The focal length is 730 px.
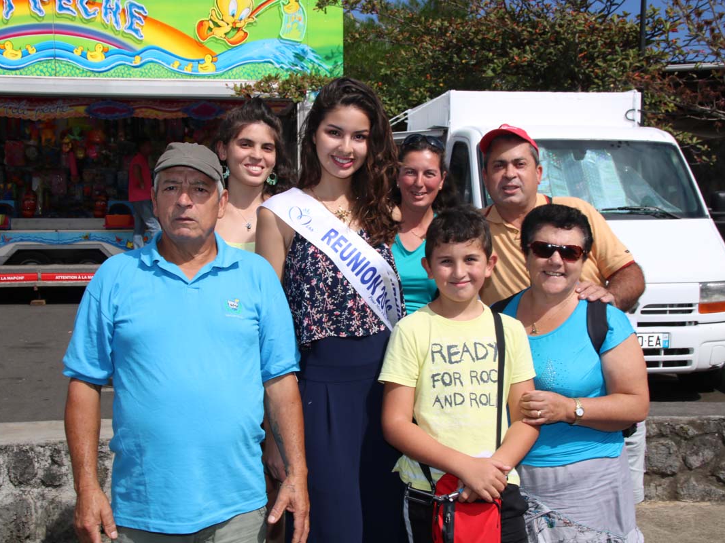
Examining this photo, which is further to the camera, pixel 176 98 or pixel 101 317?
pixel 176 98

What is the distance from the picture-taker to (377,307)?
2.62m

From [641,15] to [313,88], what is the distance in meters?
4.10

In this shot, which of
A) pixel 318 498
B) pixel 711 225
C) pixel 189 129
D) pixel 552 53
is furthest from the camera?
pixel 189 129

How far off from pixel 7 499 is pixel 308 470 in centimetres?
181

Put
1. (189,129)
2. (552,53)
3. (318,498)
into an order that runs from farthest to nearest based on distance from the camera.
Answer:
(189,129), (552,53), (318,498)

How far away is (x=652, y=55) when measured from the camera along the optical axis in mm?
9158

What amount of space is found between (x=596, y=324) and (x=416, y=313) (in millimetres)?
590

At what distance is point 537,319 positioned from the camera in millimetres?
2486

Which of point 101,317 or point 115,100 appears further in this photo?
point 115,100

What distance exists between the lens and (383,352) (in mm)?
2620

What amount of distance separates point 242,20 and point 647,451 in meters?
7.91

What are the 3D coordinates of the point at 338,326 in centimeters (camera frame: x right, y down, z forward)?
(-9, 20, 258)

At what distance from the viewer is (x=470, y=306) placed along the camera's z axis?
7.93ft

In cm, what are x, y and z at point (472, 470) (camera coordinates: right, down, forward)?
(33, 60, 220)

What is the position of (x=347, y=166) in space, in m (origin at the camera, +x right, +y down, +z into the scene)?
(-0.06, -0.39, 2.68)

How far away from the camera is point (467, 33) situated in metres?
10.1

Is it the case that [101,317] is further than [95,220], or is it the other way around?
[95,220]

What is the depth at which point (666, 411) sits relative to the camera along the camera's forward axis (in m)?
4.17

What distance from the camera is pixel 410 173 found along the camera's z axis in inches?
117

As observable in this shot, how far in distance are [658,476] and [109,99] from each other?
8.50m

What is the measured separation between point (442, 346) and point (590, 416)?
52 centimetres

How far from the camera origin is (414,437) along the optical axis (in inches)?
88.8
